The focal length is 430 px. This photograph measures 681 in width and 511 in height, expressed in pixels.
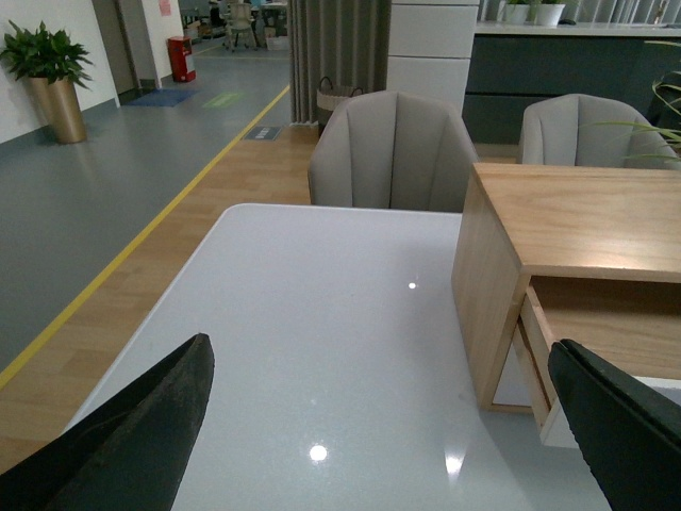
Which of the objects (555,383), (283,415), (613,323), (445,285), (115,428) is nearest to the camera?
(115,428)

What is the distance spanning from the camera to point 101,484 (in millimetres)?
62

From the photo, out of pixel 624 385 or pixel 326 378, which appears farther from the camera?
pixel 326 378

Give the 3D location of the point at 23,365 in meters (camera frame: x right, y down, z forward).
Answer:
(-1.138, 0.374, 1.513)

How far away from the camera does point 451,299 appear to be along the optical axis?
0.695 metres

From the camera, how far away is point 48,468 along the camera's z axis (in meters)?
0.060

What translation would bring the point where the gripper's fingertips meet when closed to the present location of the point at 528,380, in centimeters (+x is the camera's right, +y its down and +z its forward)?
(15.8, 8.4, 27.2)

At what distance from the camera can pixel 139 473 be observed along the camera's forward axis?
71 mm

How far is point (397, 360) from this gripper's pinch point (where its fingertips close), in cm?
49.4

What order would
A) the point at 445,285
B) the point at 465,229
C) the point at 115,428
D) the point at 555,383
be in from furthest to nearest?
1. the point at 445,285
2. the point at 465,229
3. the point at 555,383
4. the point at 115,428

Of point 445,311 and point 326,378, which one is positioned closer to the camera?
point 326,378

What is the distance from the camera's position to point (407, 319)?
651 millimetres

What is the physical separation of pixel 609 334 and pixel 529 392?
4.45 inches

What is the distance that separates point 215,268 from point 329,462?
1.436 feet

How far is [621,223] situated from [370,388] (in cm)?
34.2

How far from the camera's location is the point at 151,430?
0.074m

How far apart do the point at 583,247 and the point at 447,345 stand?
0.824ft

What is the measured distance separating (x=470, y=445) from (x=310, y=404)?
0.624 feet

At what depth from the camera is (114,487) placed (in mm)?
65

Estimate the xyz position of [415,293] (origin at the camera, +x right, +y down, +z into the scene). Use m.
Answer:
(0.126, 0.053, 0.711)

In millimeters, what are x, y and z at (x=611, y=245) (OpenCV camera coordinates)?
(262, -16, 408)

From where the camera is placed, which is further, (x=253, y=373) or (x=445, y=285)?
(x=445, y=285)

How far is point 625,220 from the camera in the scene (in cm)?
45.5

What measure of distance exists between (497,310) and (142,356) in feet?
1.524

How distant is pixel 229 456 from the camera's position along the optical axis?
45.7cm

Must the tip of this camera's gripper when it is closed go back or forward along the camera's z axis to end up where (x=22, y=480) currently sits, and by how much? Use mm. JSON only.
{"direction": "back", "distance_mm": 43}

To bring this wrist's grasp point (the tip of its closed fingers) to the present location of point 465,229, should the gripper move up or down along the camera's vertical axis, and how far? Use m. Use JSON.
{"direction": "up", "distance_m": 0.068}
